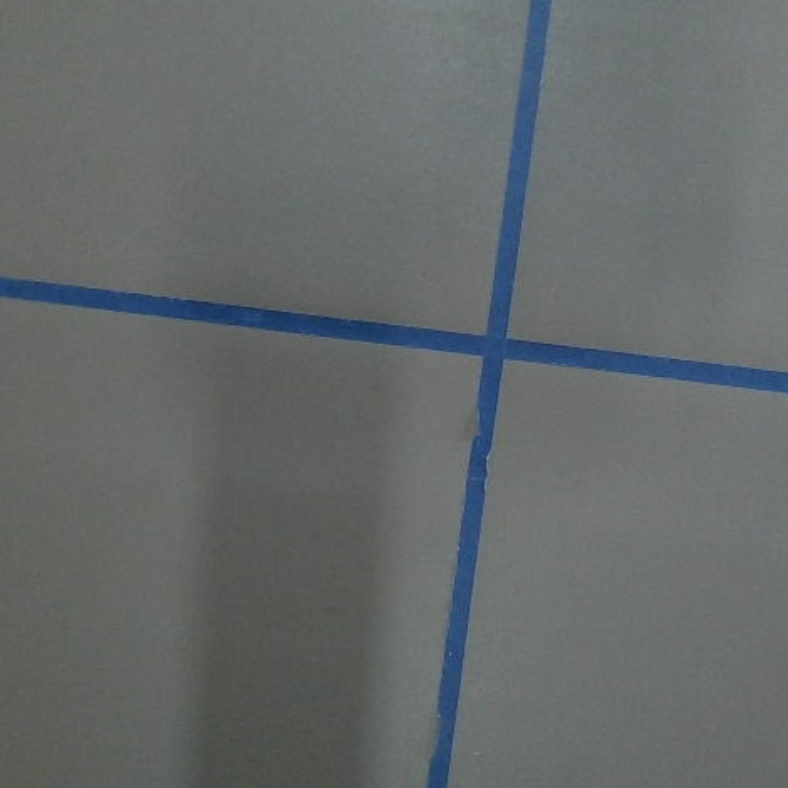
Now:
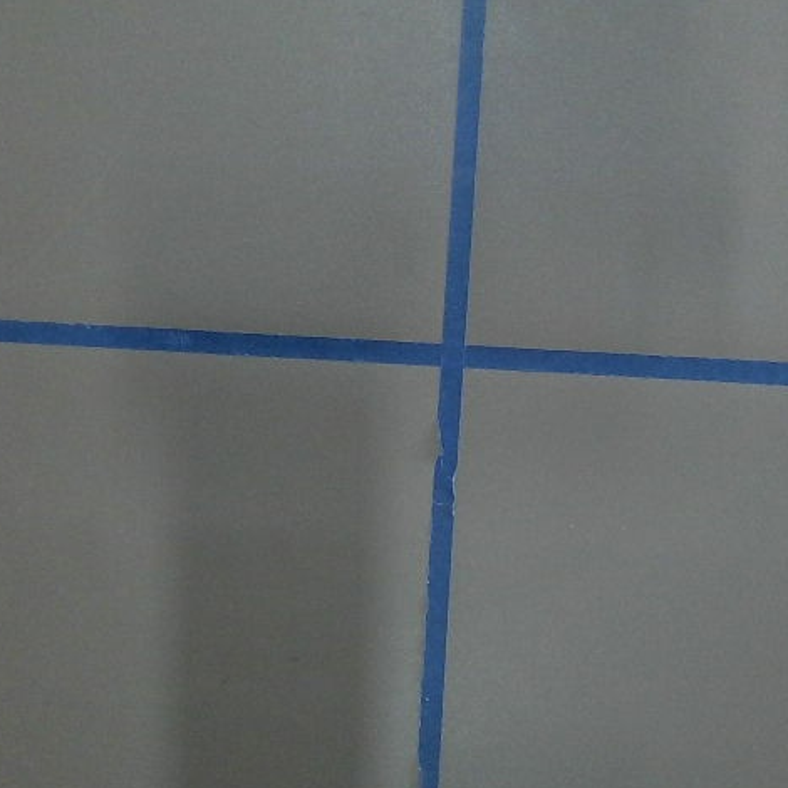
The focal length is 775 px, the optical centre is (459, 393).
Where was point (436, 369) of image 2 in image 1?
[478, 358]
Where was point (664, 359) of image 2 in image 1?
[683, 363]
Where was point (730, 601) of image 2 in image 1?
[727, 583]
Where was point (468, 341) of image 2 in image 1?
[509, 335]
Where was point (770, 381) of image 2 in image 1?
[776, 388]
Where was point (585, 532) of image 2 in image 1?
[602, 512]
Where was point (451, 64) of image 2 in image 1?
[511, 88]
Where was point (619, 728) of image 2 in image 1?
[621, 692]
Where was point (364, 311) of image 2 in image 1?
[418, 301]
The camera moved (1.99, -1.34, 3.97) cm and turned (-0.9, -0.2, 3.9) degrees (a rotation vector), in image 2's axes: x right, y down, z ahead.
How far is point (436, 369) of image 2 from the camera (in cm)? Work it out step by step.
Match in image 1: (478, 358)
Lens distortion: small
Without the rotation = (478, 358) rotated by (0.9, 0.2, -3.9) degrees = (478, 344)
Parallax in x = 478 − 436 = 42 px
Pixels from centre = 478 − 459 = 19 px
Depth = (focal length × move right − pixels from centre × move ahead) ÷ parallax = (775 × 1.99 − 19 × 3.97) ÷ 42 = (1542.25 − 75.43) ÷ 42 = 1466.82 ÷ 42 = 34.9 cm
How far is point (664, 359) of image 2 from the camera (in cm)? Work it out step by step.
Match in image 1: (683, 363)
Lens distortion: small
Without the rotation = (683, 363) rotated by (0.9, 0.2, -3.9) degrees = (683, 335)
Parallax in y = 335 − 359 = -24 px
Pixels from centre = 335 − 393 = -58 px
Depth = (focal length × move down − pixels from centre × move ahead) ÷ parallax = (775 × (-1.34) − (-58) × 3.97) ÷ (-24) = (-1038.5 − (-230.26)) ÷ (-24) = -808.24 ÷ (-24) = 33.7 cm
